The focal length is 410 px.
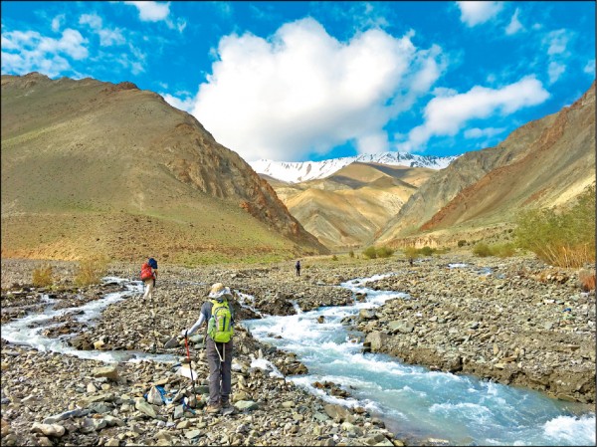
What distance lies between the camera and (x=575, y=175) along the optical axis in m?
65.4

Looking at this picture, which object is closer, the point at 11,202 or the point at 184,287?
the point at 184,287

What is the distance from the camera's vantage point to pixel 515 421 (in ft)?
31.2

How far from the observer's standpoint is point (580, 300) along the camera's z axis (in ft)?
56.9

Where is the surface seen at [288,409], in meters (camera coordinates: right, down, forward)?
(-0.24, 4.19, 9.19)

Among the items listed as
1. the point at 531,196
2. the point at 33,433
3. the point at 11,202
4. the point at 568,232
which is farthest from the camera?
the point at 531,196

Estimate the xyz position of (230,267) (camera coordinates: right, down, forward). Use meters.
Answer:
(-8.40, 5.40, 50.31)

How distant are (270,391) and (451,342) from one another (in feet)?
24.4

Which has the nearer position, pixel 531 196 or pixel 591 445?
pixel 591 445

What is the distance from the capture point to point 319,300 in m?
25.2

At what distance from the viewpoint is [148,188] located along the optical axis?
7150 cm

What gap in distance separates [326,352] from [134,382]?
7395mm

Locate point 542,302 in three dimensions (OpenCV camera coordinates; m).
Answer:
(10.81, 3.48, 18.06)

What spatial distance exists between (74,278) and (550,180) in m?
78.5

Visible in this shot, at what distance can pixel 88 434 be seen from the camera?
750 cm

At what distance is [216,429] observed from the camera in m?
7.95

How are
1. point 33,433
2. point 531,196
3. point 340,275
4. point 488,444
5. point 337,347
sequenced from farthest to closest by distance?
1. point 531,196
2. point 340,275
3. point 337,347
4. point 488,444
5. point 33,433

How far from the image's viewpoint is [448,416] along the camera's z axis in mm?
9836

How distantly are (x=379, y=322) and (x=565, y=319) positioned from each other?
23.3 ft

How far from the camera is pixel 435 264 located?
4459cm

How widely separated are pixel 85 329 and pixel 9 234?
3923 cm

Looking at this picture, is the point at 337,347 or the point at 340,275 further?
the point at 340,275

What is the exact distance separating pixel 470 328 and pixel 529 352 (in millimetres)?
3035
